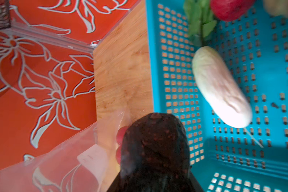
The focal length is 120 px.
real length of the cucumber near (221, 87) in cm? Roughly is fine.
about 13 cm
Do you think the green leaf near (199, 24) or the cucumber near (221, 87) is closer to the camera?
the cucumber
